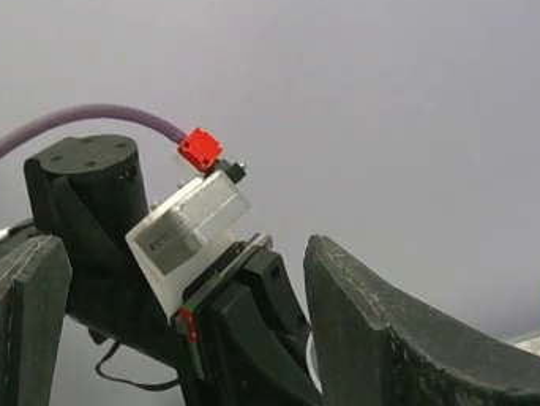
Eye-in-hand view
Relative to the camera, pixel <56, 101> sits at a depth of 69.5 centimeters.
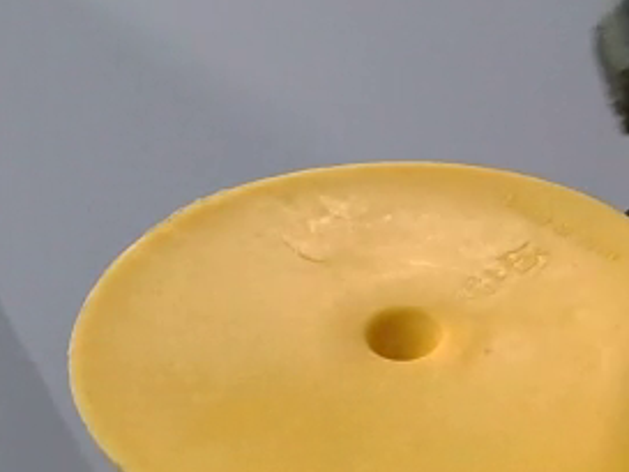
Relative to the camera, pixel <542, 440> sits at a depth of 9.3 centimeters.
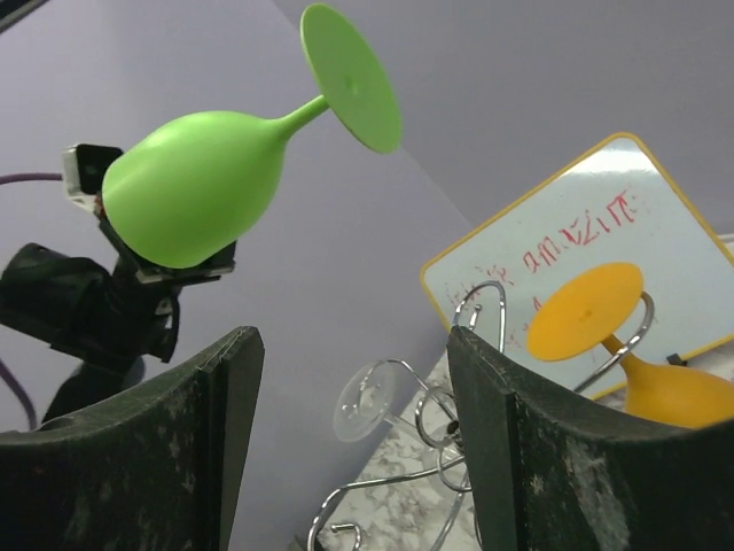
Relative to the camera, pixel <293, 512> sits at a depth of 83.6 centimeters.
